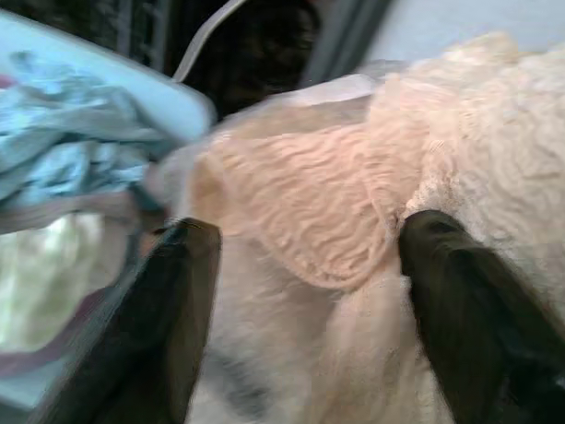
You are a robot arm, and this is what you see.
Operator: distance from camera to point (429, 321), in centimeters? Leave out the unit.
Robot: 7.8
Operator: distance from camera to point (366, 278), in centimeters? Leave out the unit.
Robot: 9.2
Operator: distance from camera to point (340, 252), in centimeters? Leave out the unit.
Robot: 9.7
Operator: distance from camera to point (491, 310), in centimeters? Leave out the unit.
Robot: 6.3
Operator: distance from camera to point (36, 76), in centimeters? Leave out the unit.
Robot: 44.4
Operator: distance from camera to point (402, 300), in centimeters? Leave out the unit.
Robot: 8.6
